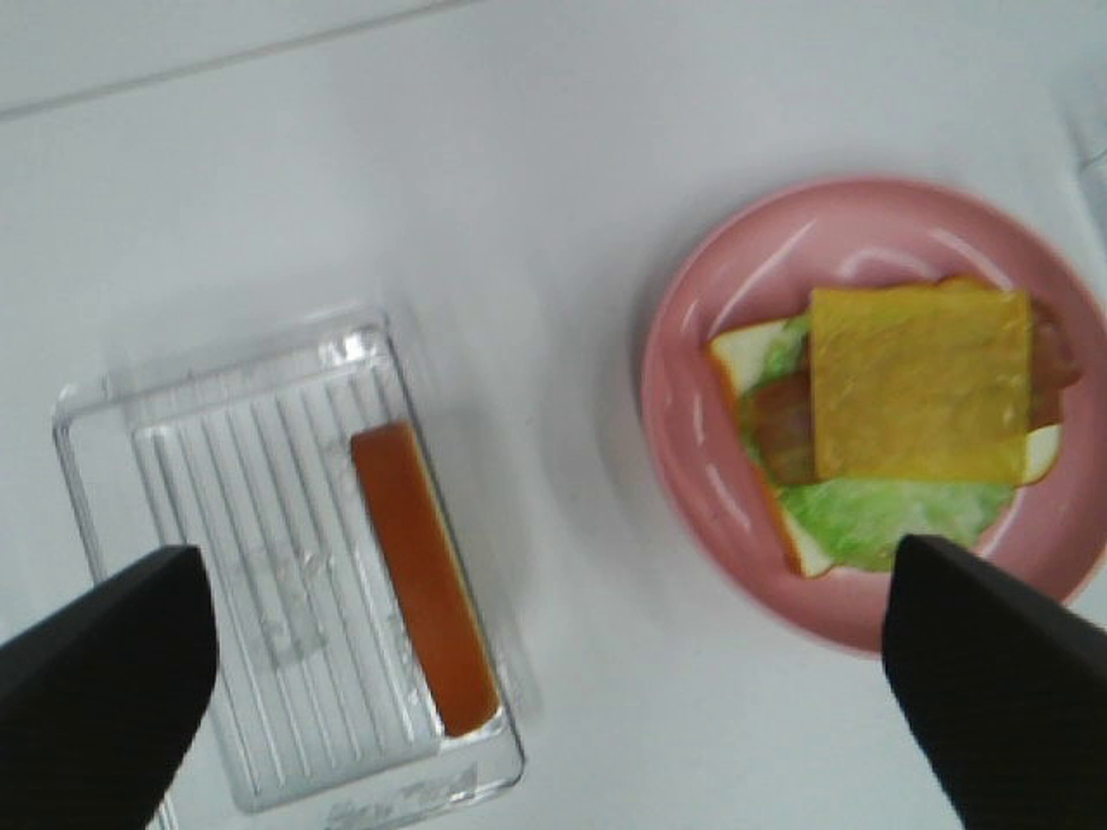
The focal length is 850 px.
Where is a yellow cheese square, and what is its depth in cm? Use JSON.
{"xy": [921, 370], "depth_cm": 35.2}
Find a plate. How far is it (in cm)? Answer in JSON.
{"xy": [843, 232], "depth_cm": 39.0}
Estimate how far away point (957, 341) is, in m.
0.354
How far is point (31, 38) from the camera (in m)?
0.398
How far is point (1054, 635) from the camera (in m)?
0.090
